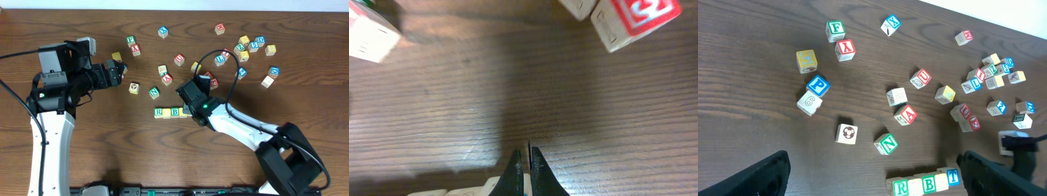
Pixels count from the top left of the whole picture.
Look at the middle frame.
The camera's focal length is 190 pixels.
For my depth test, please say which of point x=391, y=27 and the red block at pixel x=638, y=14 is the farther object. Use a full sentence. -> From the camera's viewpoint, the farther of point x=391, y=27 and the red block at pixel x=638, y=14 is point x=391, y=27.
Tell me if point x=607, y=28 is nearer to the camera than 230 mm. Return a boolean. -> true
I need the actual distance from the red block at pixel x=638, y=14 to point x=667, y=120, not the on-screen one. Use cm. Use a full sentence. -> The distance separating the red block at pixel x=638, y=14 and point x=667, y=120 is roughly 7.4 cm.
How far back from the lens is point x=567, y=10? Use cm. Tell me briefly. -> Point x=567, y=10 is at a depth of 13.2 cm.
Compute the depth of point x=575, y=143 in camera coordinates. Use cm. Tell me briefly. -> Measured from the camera, point x=575, y=143 is 12.8 cm away.
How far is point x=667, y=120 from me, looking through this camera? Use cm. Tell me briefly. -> Point x=667, y=120 has a depth from the camera of 12.4 cm.
